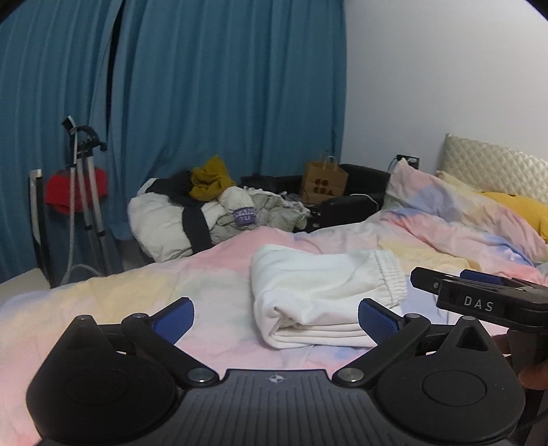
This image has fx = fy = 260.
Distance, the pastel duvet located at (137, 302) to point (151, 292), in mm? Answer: about 45 mm
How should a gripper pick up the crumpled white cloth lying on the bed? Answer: Pinch a raised fold of the fabric and lift it gently.
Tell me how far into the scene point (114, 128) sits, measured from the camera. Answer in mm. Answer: about 1278 mm
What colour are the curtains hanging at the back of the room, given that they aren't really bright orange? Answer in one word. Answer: Blue
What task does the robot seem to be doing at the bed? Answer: Handling or folding laundry
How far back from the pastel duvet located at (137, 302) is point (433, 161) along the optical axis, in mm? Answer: about 978 mm
